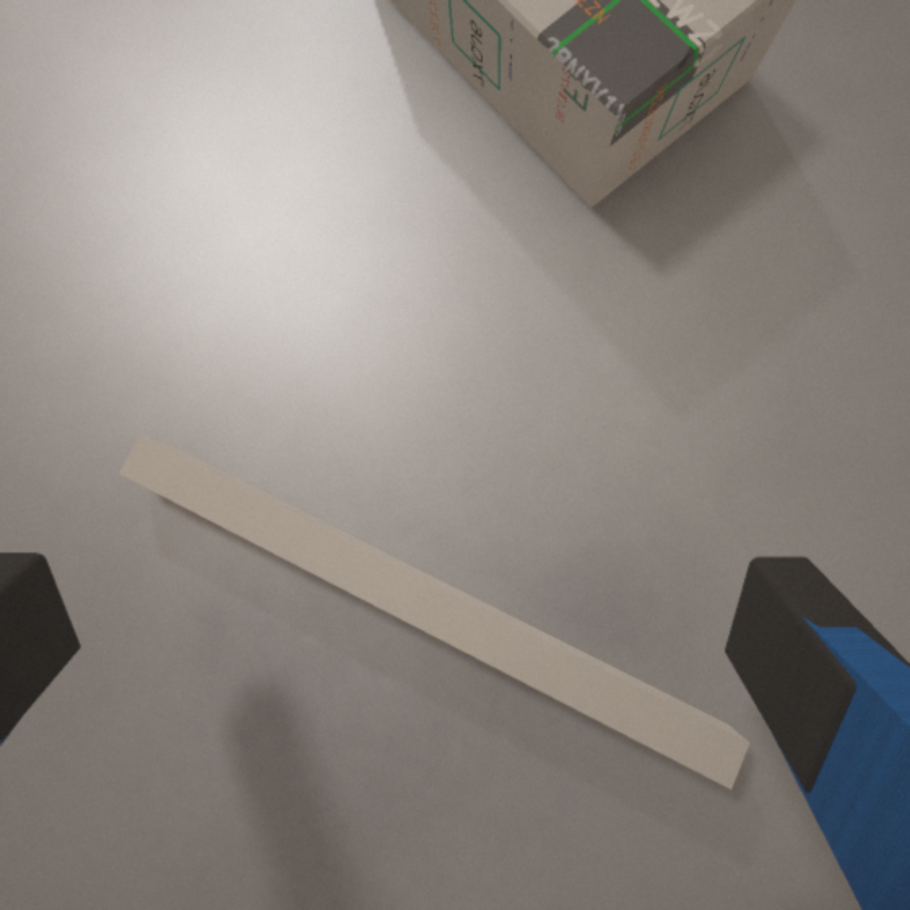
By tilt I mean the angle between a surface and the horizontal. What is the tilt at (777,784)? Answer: Approx. 0 degrees.
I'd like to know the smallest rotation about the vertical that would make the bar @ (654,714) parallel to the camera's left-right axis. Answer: Approx. 26 degrees.
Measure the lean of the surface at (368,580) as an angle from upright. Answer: Approx. 90 degrees.
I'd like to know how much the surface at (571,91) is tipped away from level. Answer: Approx. 90 degrees.
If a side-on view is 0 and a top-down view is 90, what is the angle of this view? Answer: Approx. 81 degrees.
